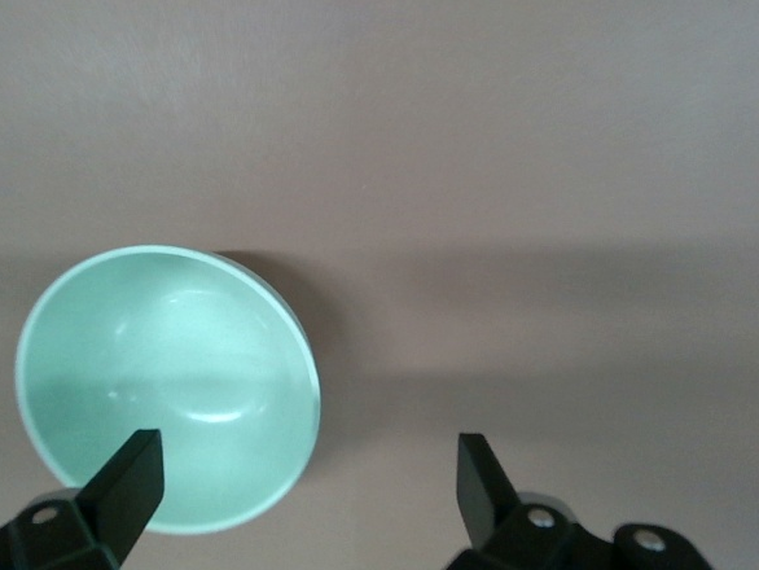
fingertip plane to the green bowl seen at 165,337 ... 10.4 centimetres
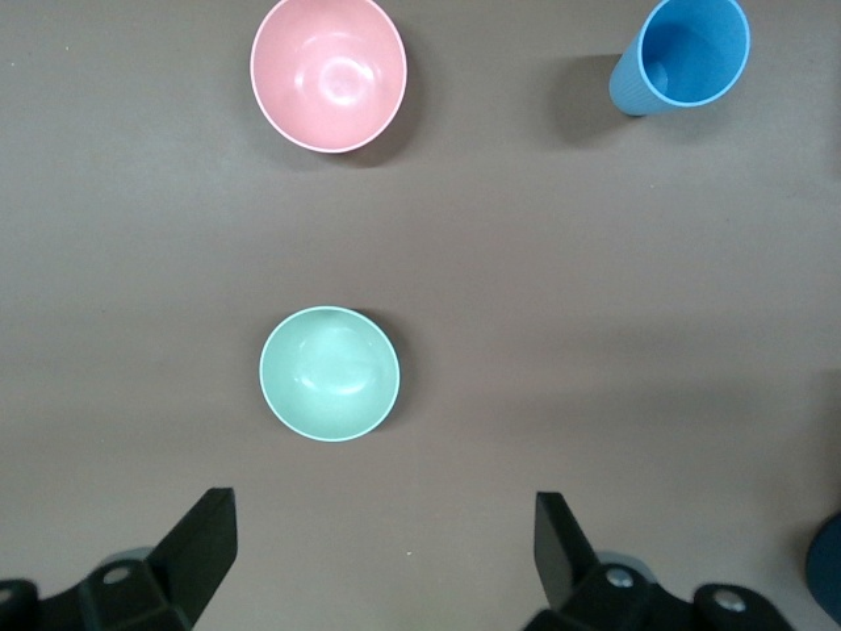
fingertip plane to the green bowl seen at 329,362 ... 37.3 centimetres
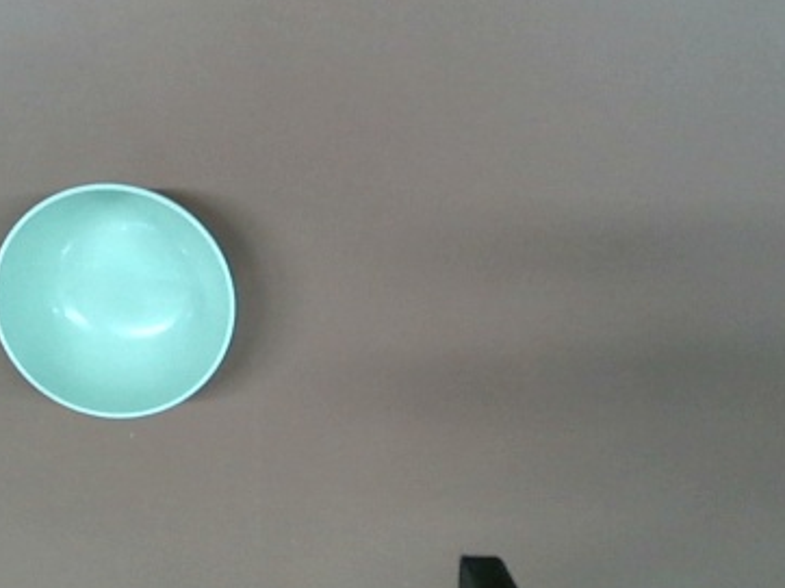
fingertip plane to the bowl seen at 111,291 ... 35.3 centimetres
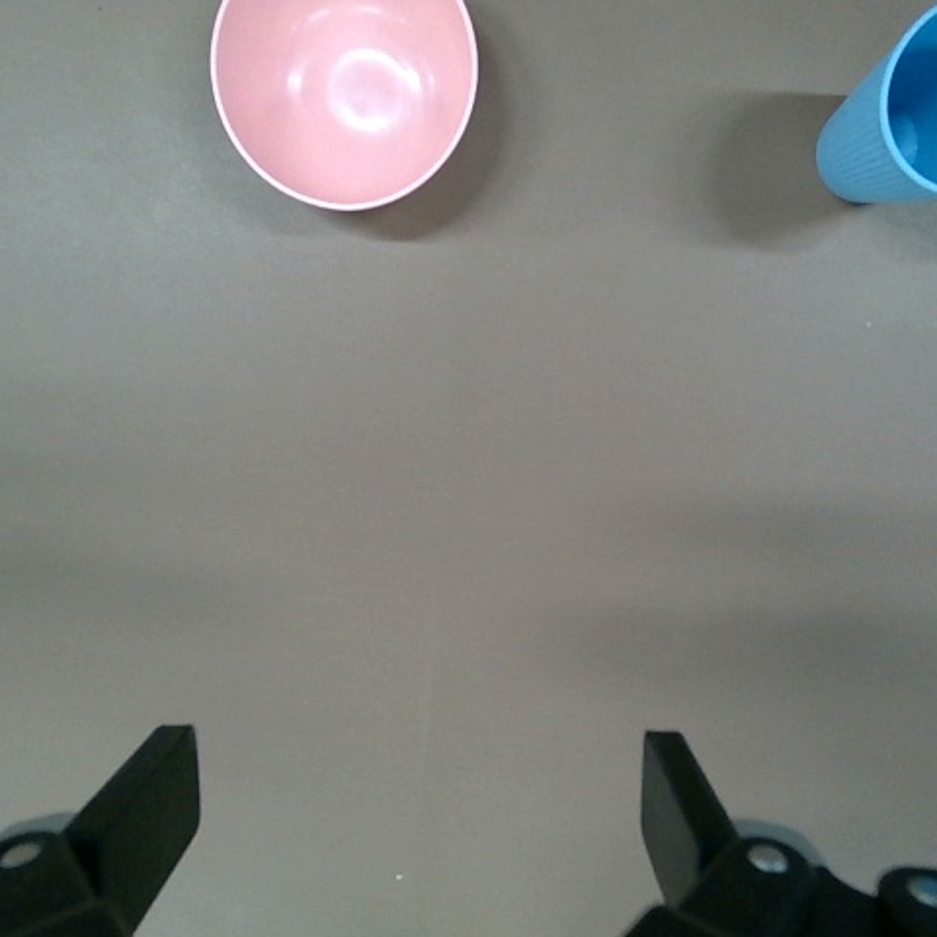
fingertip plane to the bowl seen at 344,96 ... 28.9 centimetres
